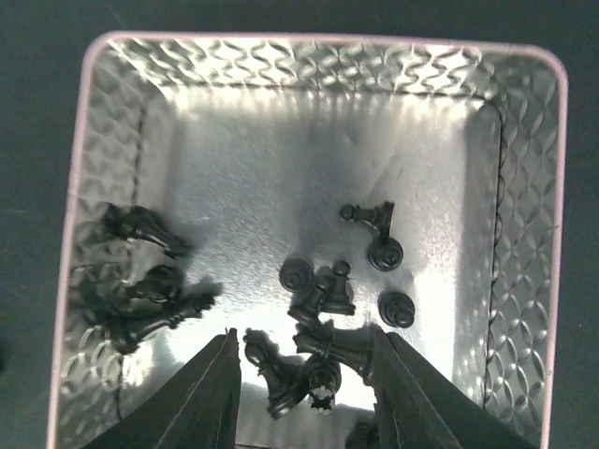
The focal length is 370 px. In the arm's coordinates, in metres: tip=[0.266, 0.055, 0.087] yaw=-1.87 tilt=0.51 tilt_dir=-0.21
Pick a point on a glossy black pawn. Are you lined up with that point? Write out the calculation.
Glossy black pawn: at (338, 303)
Spot straight below the gripper: (313, 309)
Error right in the picture ≈ 0.012 m
Error up in the picture ≈ 0.003 m
Picture right, in the arm's axes = (cos(yaw), sin(yaw)) = (cos(-1.87), sin(-1.87)) = (-0.295, -0.956)
Picture up, in the arm's axes = (-sin(yaw), cos(yaw)) = (0.956, -0.295)
Move = error right × picture right + error up × picture up = 0.012 × (-0.295, -0.956) + 0.003 × (0.956, -0.295) = (-0.001, -0.012) m
New position = tip + move = (0.266, 0.055) + (-0.001, -0.012) = (0.265, 0.043) m
Length of the move = √((-0.001)² + (-0.012)²) = 0.012 m
Lined up (within 0.02 m)? 0.012 < 0.02, so yes
